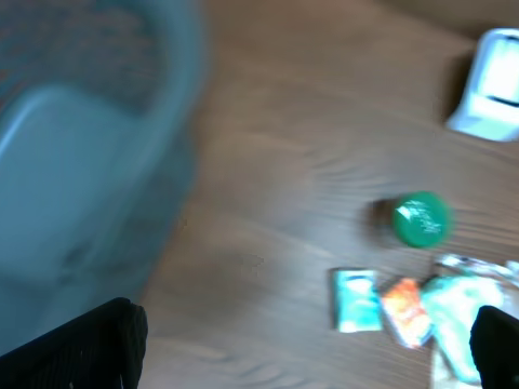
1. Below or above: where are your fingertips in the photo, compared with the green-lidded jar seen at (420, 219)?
Below.
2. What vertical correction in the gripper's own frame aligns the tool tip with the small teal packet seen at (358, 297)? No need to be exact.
Down: 9 inches.
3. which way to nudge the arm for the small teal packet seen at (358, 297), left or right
Right.
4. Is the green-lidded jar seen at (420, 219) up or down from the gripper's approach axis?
Down.
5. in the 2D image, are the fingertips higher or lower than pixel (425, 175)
Lower.
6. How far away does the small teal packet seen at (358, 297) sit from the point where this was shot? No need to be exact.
Approximately 17 inches.
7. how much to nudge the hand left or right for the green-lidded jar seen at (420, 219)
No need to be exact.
Right: 5 inches.
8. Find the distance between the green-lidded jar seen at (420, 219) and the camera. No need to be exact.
Approximately 16 inches.
